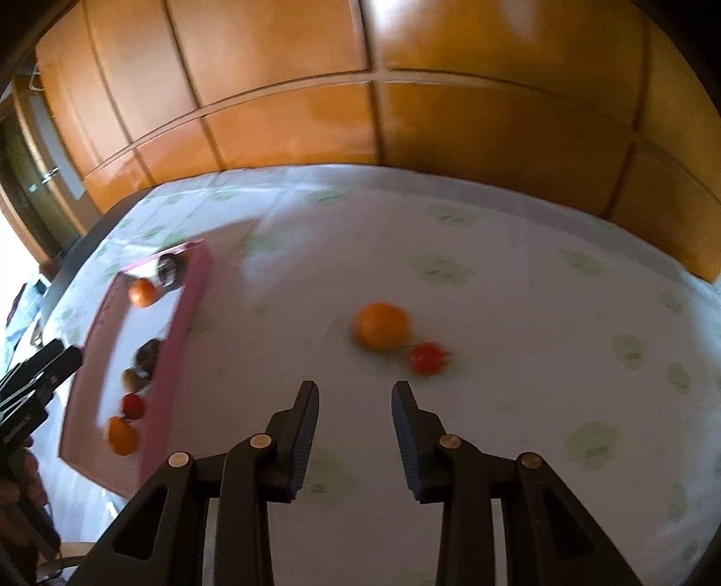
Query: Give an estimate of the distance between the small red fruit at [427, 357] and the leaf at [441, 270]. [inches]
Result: 4.2 inches
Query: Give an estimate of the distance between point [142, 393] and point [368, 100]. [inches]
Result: 18.7 inches
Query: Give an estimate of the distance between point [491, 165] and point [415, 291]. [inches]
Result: 10.2 inches
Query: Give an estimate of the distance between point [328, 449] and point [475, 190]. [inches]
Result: 14.3 inches
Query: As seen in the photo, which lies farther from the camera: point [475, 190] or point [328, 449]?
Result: point [475, 190]
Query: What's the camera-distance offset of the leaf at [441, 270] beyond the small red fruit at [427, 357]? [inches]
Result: 2.7 inches
